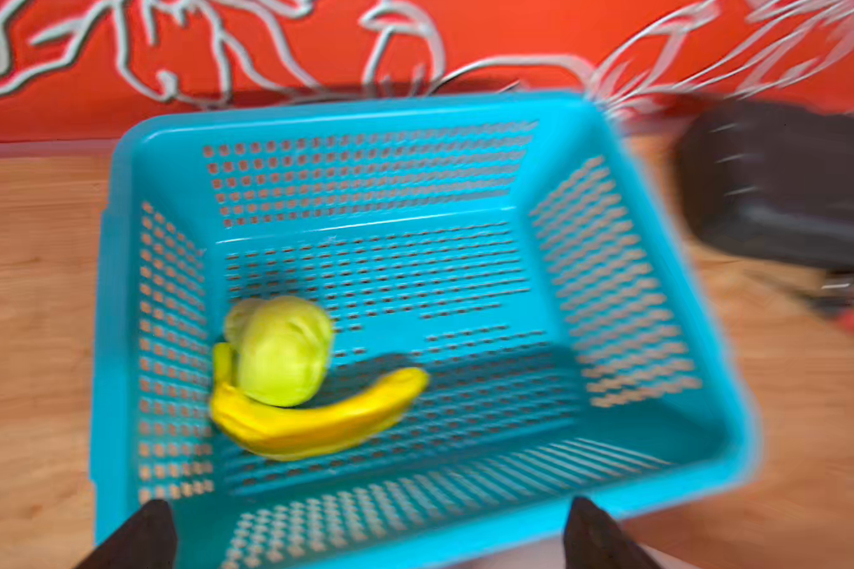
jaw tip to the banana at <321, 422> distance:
20 centimeters
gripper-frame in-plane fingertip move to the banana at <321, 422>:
left 3 centimeters / down 12 centimeters
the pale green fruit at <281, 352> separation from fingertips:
18 centimeters
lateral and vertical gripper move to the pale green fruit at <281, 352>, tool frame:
left 5 centimeters / down 7 centimeters
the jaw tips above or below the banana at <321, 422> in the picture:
below
